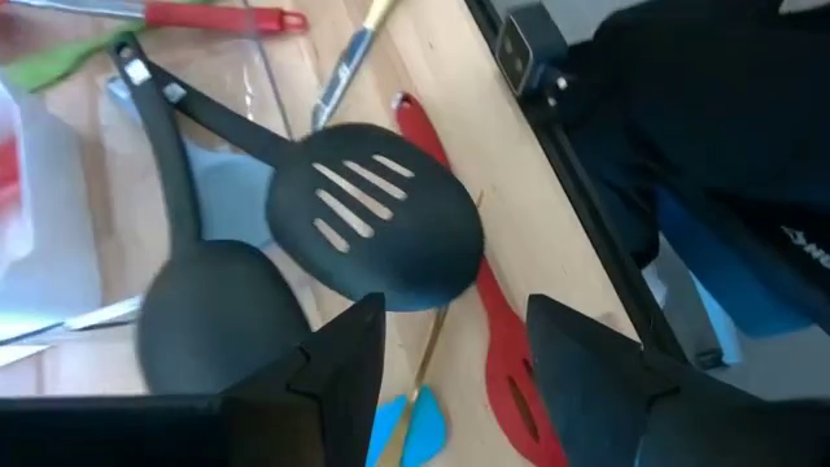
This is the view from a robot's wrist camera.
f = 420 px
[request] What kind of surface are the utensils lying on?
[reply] A light wooden surface
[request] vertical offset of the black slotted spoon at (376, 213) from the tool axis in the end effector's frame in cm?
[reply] Should be 1.1 cm up.
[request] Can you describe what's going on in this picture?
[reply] An assortment of kitchen utensils is spread over a pale wooden surface, including a black slotted turner or spoon, another black utensil with a rounded head, and a red slotted one. Dark gripper fingers reach in from the bottom edge. Dark clothing and some blue can be seen beyond the edge of the surface on the right.
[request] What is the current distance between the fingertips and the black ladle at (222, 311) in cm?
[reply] About 10.5 cm.
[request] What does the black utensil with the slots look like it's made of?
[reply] It looks like it's made of black plastic or nylon.
